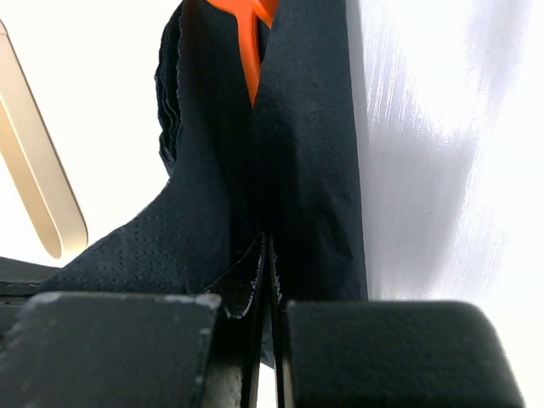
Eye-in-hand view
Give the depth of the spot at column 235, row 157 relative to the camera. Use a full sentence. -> Measured from the camera, the spot at column 235, row 157 is 134 mm away.
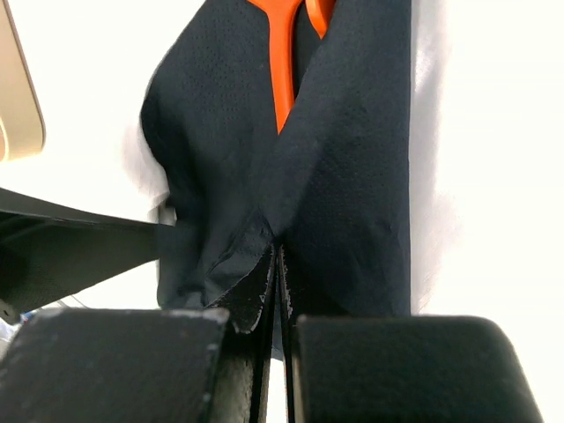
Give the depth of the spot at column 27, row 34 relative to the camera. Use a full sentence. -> Measured from the camera, the spot at column 27, row 34 is 167 mm away.
